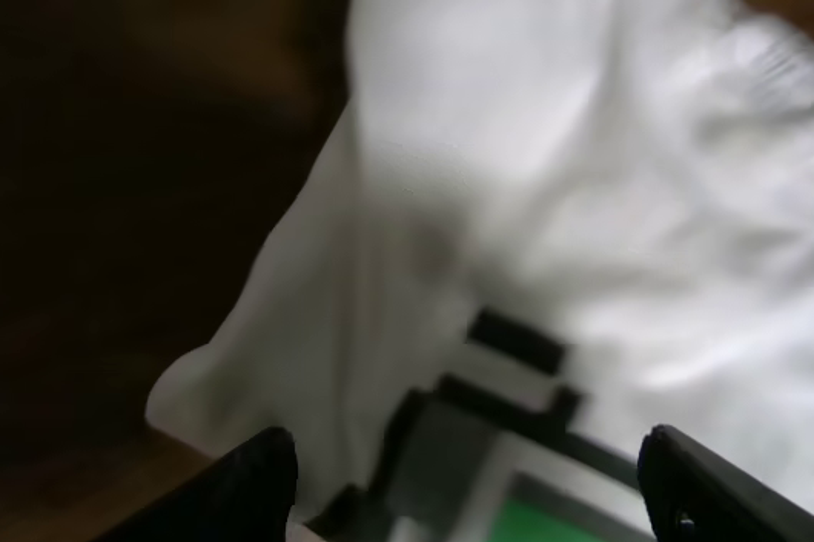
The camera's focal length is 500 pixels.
If we only count the gripper's forward direction, how far is the white fabric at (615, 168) from the fingertips? [centimeters] No need to be exact.
Answer:
Approximately 9 cm
Tell me the horizontal and vertical moves to align the end effector with the white fabric. [centimeters] No need to be exact.
Answer:
5 cm right; 3 cm up
